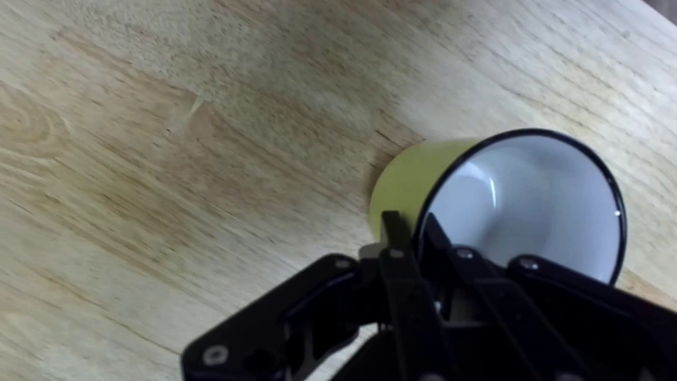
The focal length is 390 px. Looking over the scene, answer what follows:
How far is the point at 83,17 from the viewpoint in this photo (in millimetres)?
219

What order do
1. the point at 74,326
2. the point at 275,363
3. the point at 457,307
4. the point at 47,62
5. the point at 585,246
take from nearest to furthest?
the point at 275,363 < the point at 457,307 < the point at 585,246 < the point at 47,62 < the point at 74,326

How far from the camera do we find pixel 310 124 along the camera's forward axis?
23.3cm

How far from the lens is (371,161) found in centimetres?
23.9

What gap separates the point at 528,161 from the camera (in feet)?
0.666

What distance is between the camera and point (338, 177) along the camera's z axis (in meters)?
0.239

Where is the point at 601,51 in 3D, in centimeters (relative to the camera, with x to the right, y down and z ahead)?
(15.8, -8.6, 23.6)

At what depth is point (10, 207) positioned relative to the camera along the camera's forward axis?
0.759ft

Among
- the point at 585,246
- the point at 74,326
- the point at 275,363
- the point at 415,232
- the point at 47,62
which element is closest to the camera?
the point at 275,363

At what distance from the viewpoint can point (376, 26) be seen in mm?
227

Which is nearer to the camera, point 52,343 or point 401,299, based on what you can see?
point 401,299

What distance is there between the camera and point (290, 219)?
9.50 inches

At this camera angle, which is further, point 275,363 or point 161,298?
point 161,298

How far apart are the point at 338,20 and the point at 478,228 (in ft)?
0.492

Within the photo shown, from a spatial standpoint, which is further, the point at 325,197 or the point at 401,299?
the point at 325,197

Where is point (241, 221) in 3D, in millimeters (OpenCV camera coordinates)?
(-61, 18, 240)

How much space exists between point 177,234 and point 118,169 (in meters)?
0.051

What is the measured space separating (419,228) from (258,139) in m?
0.124

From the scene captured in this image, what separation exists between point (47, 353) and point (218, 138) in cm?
17.5

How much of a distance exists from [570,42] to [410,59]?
0.098m

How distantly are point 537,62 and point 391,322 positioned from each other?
212mm

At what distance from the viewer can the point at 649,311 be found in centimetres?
9.8

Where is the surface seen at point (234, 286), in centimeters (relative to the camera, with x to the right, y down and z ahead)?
(-6.7, 5.9, 24.6)
